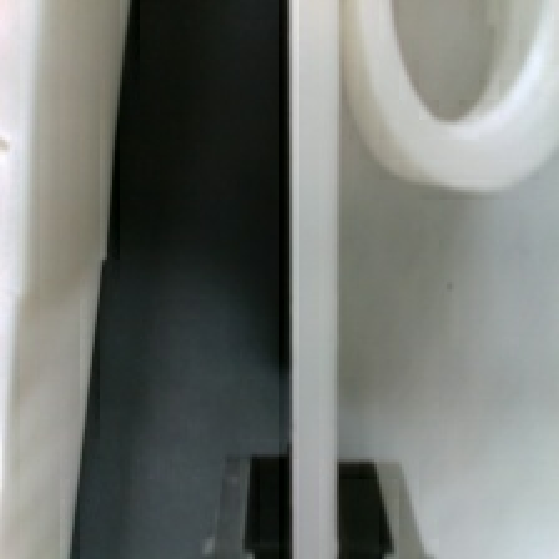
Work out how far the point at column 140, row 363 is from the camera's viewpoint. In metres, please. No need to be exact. 0.11 metres, roughly.
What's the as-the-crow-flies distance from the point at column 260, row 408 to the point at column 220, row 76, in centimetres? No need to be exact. Straight line: 5 centimetres.
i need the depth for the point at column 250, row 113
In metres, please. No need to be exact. It's about 0.10 metres away.
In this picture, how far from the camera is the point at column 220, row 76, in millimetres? I'd say 99 millimetres.
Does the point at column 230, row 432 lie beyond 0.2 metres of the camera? no
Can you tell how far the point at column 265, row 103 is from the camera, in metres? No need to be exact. Depth: 0.10 metres.
